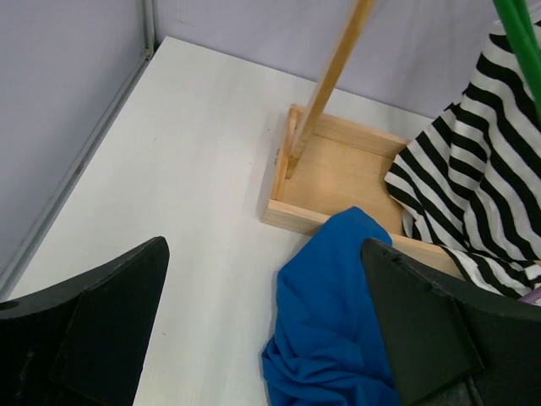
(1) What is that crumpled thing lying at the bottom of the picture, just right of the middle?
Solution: A blue cloth
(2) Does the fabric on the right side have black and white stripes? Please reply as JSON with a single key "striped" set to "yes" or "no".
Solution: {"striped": "yes"}
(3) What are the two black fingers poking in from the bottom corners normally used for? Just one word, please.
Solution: Gripping
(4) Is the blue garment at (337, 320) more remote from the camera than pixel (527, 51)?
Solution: yes
